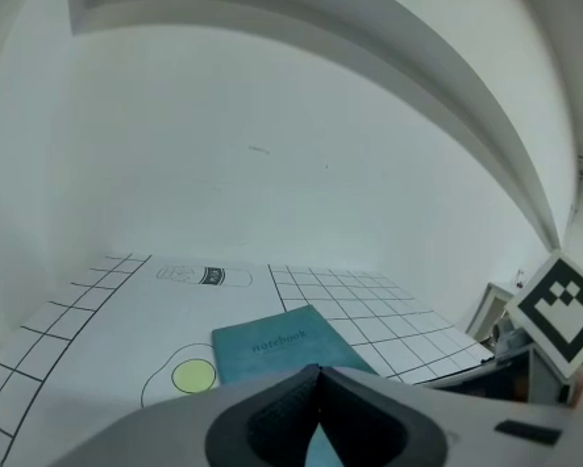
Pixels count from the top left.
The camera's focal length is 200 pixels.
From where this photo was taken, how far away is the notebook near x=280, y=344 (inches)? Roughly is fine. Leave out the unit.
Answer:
8
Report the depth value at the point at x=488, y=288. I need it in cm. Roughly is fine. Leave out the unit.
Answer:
97
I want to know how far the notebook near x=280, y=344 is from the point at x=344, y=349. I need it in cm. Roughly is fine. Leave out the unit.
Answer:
8
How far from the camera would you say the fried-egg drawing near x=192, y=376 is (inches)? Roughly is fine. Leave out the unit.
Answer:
7
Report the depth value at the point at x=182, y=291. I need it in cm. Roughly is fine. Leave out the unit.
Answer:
33
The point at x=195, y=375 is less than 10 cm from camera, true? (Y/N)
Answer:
N
